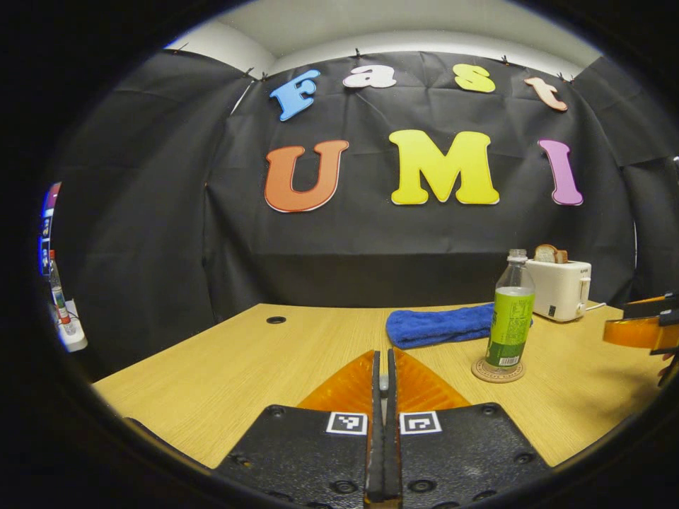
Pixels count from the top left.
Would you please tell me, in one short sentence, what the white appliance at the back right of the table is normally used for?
It is a toaster, used for browning slices of bread.
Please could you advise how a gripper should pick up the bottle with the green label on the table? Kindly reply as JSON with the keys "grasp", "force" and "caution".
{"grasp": "close the fingers around the sides of the body, keeping the bottle upright", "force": "gentle but firm", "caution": "avoid squeezing hard or tipping it, as the plastic could deform and any contents could spill"}
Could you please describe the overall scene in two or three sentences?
A black gripper with orange fingers reaches over a light wooden table that holds several everyday items, and part of another orange and black gripper is visible at the right. Behind the table, black sheeting is decorated with large colourful letters spelling "Fast UMI".
Checking: how far is the coaster located at <498, 371> from my camera right now?
about 8.6 inches
